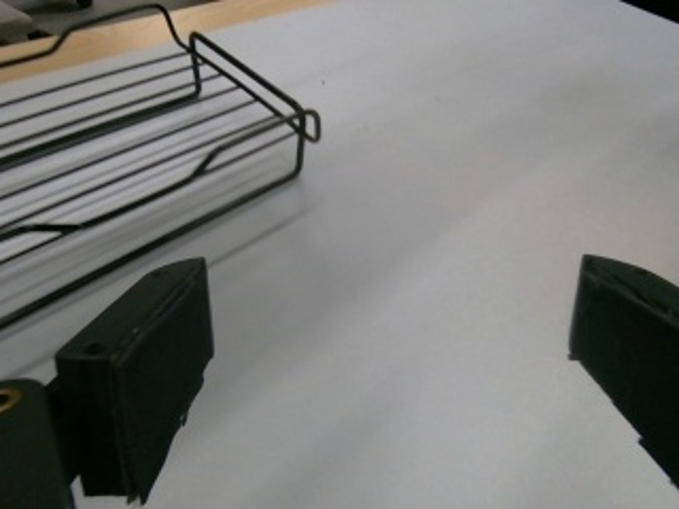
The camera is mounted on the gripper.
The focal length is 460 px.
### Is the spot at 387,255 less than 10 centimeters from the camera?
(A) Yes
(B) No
B

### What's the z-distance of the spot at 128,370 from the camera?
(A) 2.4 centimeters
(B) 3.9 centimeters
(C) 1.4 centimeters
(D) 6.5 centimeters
D

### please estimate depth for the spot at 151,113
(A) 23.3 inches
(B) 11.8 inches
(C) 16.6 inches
B

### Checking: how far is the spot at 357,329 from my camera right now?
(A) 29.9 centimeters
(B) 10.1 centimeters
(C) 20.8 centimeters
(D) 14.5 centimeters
C

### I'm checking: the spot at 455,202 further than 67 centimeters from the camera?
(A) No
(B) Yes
A

